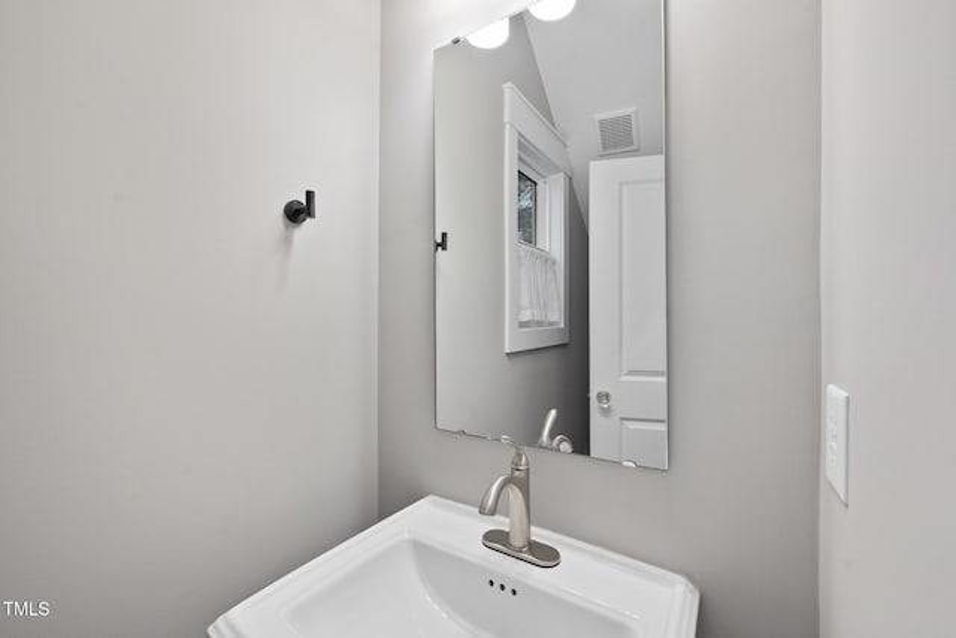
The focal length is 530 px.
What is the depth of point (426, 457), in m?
0.963
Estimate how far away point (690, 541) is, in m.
0.704
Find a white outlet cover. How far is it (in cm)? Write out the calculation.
Location: (837, 440)
Edges: (835, 386), (844, 502)
Apparent size = sqrt((844 - 835)**2 + (502 - 386)**2) = 116 px
True size ~ 11.9 cm
Distance = focal length * true size / apparent size = 530 * 11.9 / 116 = 54.4 cm
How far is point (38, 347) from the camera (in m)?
0.628
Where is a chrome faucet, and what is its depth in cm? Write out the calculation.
Location: (517, 516)
Edges: (516, 447), (526, 561)
Apparent size = sqrt((526 - 516)**2 + (561 - 447)**2) = 114 px
True size ~ 16.4 cm
Distance = focal length * true size / apparent size = 530 * 16.4 / 114 = 76.2 cm
